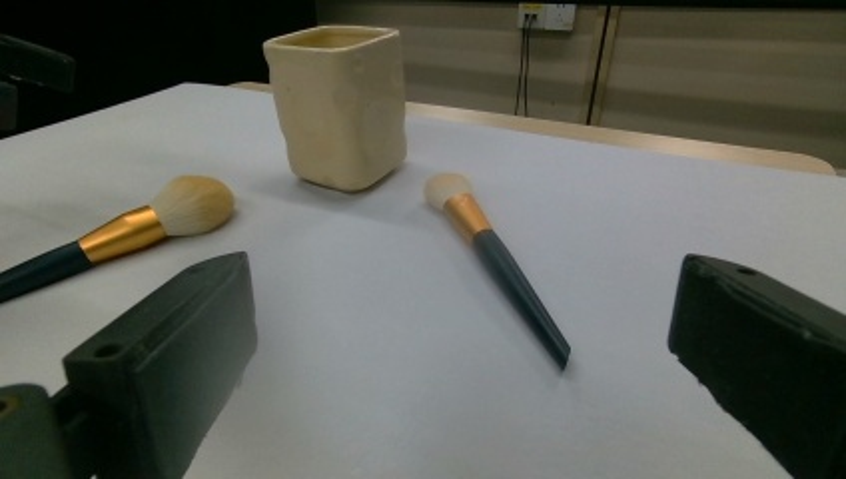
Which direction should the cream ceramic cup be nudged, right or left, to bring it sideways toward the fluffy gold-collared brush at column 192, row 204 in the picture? left
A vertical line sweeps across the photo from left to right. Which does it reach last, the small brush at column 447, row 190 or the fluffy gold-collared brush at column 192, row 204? the small brush
